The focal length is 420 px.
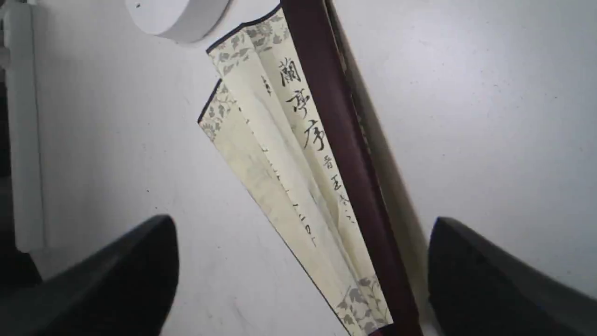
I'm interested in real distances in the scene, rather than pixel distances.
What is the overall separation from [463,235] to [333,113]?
0.413ft

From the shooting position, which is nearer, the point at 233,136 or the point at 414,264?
the point at 414,264

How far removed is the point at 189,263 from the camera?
0.368 m

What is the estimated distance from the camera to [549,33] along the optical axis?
0.162m

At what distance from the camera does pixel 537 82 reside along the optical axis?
165 mm

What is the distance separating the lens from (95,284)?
79 mm

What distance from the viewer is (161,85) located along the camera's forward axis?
39.3 cm

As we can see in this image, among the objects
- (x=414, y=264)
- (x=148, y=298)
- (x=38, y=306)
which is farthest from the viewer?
(x=414, y=264)

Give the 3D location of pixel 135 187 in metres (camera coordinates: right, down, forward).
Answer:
(-0.173, 0.043, 0.442)

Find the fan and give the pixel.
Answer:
[298, 154]

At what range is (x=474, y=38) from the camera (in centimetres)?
18.3

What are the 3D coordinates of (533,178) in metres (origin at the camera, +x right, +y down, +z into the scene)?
(0.089, 0.013, 0.167)

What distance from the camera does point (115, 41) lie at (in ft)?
1.533

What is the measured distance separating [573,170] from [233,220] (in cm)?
22.5

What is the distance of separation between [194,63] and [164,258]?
0.265m

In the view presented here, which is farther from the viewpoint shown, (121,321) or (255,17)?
(255,17)

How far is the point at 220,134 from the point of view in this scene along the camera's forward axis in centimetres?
32.4

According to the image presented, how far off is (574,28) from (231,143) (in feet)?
0.734
